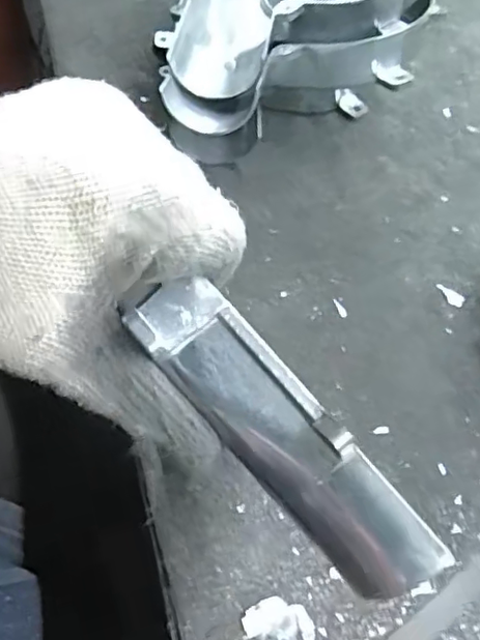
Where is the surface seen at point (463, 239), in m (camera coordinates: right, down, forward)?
(0.144, -0.053, 0.426)

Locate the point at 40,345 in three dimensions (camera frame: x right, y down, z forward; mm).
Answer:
(-64, 8, 192)

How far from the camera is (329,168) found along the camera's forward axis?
44.0 centimetres

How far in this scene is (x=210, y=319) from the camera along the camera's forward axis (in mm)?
202

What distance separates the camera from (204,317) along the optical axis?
7.94 inches

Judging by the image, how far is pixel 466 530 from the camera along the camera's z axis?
338 millimetres

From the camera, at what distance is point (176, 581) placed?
0.986 feet

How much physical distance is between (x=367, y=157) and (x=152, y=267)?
0.992 feet

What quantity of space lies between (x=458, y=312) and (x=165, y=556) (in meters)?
0.230

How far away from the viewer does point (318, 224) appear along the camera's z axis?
1.374 ft

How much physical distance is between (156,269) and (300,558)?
194 millimetres

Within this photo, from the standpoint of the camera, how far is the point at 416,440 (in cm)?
35.6

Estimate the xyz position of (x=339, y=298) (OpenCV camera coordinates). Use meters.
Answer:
(0.059, -0.013, 0.391)

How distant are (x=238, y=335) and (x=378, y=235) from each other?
242 millimetres

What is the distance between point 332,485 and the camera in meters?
0.204

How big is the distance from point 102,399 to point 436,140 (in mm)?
361

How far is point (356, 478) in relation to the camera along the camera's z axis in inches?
7.96

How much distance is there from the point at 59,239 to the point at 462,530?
26.7 cm
